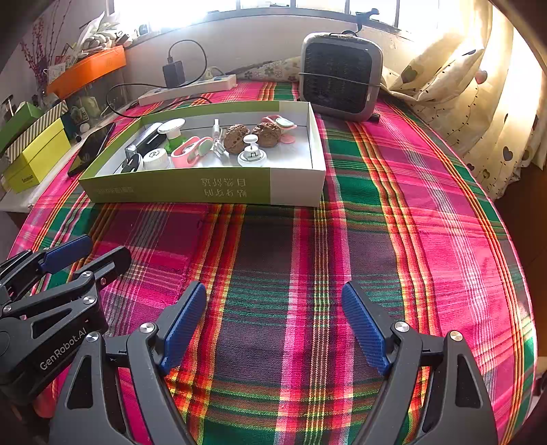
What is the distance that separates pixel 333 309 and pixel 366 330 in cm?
3.8

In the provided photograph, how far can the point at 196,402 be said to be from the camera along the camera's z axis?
0.260ft

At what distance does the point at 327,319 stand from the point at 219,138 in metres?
0.21

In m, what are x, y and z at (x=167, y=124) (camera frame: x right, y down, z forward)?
(-0.124, -0.124, 0.204)

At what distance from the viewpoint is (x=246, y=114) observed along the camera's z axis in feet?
0.78

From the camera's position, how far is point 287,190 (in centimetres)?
14.8

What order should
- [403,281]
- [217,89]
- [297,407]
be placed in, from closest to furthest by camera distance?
1. [297,407]
2. [403,281]
3. [217,89]

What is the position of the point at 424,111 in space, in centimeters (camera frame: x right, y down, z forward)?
(48.5, -37.6, 45.6)

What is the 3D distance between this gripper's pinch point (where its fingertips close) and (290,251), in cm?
2.6

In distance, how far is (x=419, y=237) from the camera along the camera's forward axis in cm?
14.2

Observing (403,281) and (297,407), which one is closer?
(297,407)

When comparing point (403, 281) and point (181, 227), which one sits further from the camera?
point (181, 227)

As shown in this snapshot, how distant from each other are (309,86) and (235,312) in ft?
0.98

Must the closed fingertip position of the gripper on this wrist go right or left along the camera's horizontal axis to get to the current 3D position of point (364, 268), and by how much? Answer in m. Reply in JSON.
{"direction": "right", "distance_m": 0.060}

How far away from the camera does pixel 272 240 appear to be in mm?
144

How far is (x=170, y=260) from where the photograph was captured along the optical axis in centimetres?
13.5

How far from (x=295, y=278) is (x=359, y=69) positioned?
0.27 m

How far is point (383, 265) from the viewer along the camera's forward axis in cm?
13.0

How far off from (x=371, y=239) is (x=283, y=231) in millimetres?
66

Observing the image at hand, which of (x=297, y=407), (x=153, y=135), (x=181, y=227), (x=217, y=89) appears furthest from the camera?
(x=217, y=89)

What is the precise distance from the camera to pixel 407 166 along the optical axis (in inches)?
8.02

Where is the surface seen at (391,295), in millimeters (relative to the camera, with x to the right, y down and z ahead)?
(77, 43, 116)

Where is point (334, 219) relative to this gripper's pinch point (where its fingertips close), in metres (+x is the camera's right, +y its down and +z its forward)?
(0.046, -0.044, 0.024)

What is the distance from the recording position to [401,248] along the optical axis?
137 mm

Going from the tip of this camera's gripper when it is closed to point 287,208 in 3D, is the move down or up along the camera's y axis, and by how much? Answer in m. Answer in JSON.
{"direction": "up", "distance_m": 0.053}

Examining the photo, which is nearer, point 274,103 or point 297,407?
point 297,407

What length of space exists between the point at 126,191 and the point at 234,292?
137 mm
